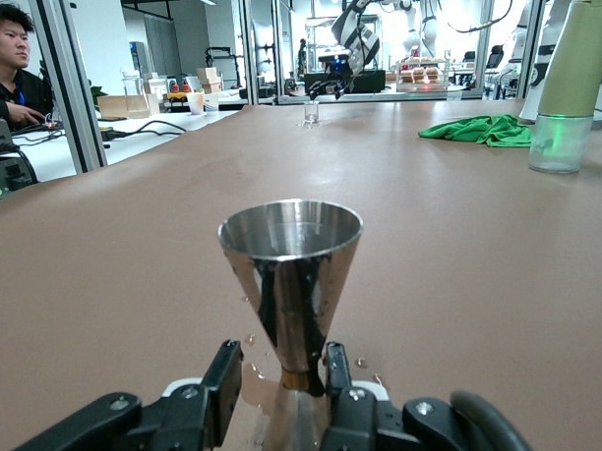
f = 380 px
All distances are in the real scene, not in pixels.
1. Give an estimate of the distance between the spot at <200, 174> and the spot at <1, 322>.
41.7 cm or so.
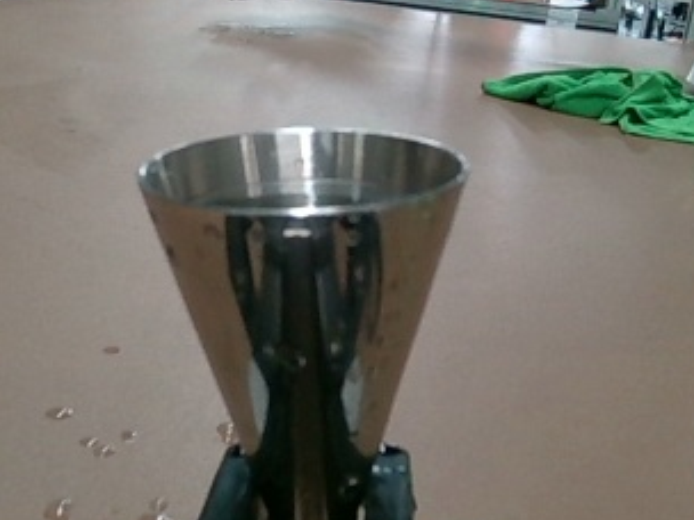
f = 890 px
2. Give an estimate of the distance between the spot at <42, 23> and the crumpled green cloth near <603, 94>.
66.1 cm or so.
